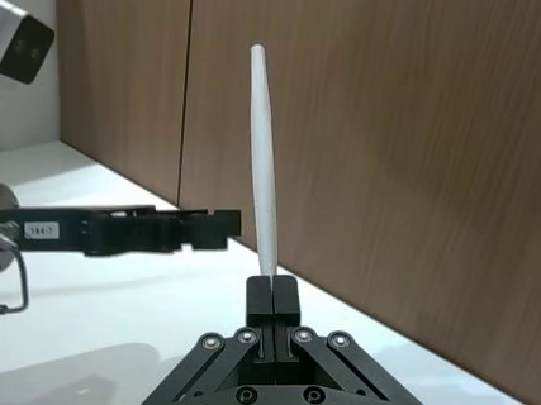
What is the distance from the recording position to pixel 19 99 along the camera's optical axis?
2.947 feet

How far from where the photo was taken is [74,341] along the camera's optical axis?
506mm

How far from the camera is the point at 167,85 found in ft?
2.416

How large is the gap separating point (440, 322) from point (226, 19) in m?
0.440

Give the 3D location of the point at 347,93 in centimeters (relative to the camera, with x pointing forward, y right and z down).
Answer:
(54.6, 8.4, -12.0)

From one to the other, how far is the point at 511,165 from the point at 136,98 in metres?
0.568

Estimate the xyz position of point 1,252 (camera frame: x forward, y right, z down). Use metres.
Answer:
(0.311, -0.173, 0.033)

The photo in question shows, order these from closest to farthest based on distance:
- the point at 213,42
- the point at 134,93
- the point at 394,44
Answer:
1. the point at 394,44
2. the point at 213,42
3. the point at 134,93

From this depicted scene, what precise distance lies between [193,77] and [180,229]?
42.4 centimetres

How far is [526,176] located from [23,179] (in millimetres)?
752

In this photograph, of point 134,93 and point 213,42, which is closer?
point 213,42

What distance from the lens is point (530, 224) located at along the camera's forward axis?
0.470 m

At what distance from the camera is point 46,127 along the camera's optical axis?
971mm

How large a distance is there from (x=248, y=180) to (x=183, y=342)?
0.795ft

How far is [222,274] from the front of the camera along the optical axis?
0.649 m

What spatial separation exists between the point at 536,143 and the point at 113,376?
44.2cm

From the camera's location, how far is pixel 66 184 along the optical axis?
833 millimetres

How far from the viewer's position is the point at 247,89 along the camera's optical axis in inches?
25.02

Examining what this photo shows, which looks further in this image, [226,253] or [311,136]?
[226,253]

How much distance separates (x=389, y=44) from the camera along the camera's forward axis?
500 mm

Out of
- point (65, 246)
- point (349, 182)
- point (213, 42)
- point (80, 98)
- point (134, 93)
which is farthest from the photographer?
point (80, 98)

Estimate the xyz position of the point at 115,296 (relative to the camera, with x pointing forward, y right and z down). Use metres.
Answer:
(0.580, -0.182, 0.111)

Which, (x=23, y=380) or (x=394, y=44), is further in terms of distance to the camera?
(x=394, y=44)
